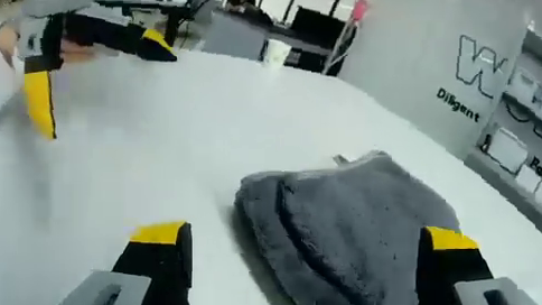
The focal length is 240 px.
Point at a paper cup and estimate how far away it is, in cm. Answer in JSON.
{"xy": [278, 51], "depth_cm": 66.2}
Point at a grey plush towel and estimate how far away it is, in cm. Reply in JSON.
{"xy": [335, 232], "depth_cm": 15.3}
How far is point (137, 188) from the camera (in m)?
0.161
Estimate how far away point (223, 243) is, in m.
0.158
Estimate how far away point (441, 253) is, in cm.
7.2
